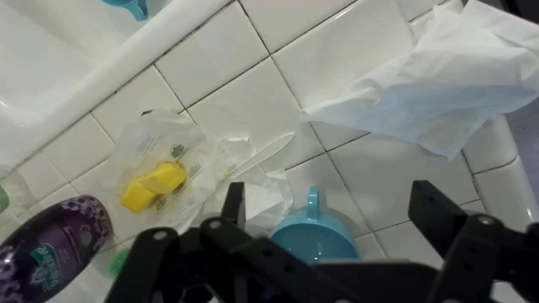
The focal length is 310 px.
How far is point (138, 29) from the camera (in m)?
0.326
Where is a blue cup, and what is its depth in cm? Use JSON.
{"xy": [309, 234], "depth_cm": 30.9}
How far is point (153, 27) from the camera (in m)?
0.307
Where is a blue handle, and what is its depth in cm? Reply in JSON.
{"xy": [313, 199], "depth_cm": 29.9}
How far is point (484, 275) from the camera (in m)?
0.081
